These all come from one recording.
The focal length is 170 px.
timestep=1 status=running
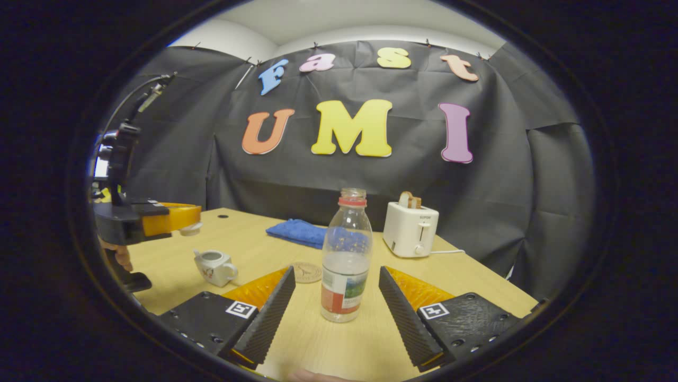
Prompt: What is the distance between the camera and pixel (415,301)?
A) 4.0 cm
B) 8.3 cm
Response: B

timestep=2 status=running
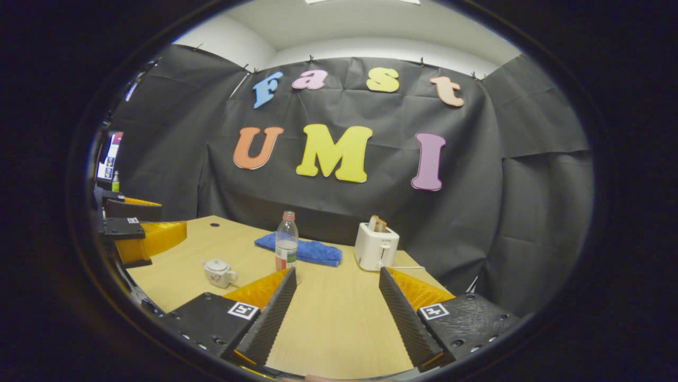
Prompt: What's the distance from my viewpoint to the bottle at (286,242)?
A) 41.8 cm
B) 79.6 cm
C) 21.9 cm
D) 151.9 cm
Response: A

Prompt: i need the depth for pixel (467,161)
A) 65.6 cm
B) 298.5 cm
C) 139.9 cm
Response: A

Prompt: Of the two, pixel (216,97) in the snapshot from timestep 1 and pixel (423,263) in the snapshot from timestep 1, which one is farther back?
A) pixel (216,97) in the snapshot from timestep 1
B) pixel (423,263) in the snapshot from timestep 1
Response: A

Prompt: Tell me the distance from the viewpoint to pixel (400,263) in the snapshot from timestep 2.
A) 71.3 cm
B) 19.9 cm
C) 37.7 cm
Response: A

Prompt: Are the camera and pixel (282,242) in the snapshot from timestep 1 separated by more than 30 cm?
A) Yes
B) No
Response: A

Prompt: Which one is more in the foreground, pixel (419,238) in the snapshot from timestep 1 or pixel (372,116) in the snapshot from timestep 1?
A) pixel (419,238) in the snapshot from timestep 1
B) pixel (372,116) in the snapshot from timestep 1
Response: A

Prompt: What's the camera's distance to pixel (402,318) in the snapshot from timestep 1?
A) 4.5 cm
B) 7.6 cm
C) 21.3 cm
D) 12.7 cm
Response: B

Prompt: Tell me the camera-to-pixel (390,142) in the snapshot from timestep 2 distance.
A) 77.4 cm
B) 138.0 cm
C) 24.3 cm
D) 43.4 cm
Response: A

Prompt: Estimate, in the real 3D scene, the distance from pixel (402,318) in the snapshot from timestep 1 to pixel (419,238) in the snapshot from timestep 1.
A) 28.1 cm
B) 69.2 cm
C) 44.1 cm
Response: C

